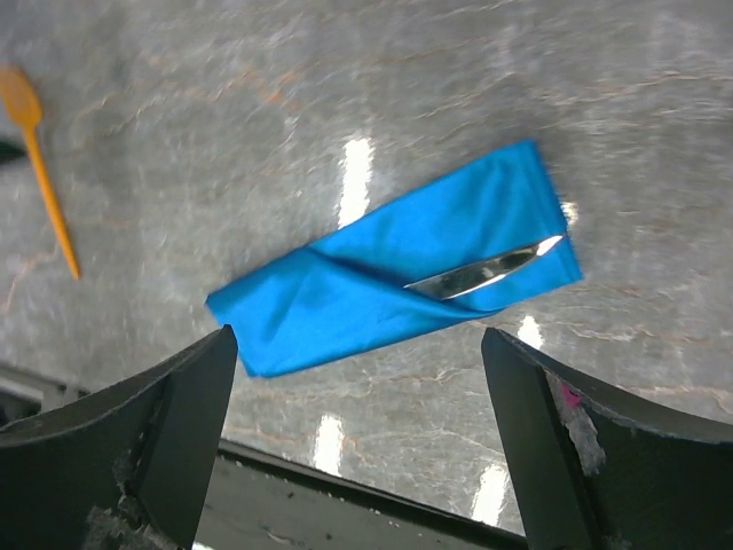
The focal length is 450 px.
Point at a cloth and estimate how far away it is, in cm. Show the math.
Location: (329, 300)
Opposite edges: (367, 214), (416, 336)
Size in the image = √((416 − 367)² + (336 − 214)²) = 131 px
Actual size ≈ 8.9 cm
Distance from the camera = focal length × actual size ÷ size in the image = 450 × 8.9 ÷ 131 = 30.6 cm
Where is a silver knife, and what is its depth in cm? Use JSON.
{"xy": [454, 283], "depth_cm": 28.7}
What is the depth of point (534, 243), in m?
0.268
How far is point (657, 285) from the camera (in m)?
0.272
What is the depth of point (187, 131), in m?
0.334
